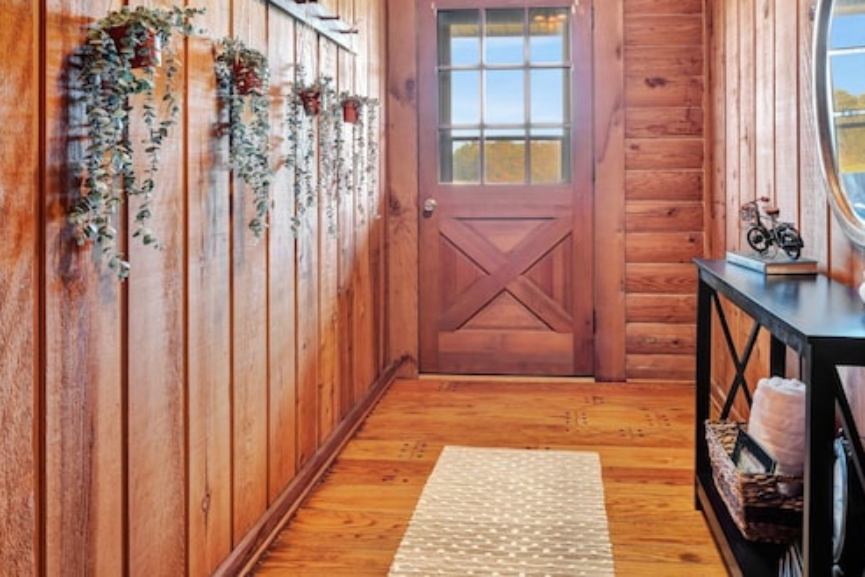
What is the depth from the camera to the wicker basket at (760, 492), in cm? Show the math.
Edges: (723, 421), (789, 544)
Real size across the view: about 34.3 cm
Apparent size = sqrt((789 - 723)^2 + (544 - 421)^2) = 140 px
Focal length: about 670 px
Depth = focal length * real size / apparent size = 670 * 34.3 / 140 = 164.1 cm
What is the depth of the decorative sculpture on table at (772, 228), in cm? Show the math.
Edges: (743, 204), (795, 260)
Real size across the view: about 22.7 cm
Apparent size = sqrt((795 - 743)^2 + (260 - 204)^2) = 76 px
Depth = focal length * real size / apparent size = 670 * 22.7 / 76 = 200.1 cm
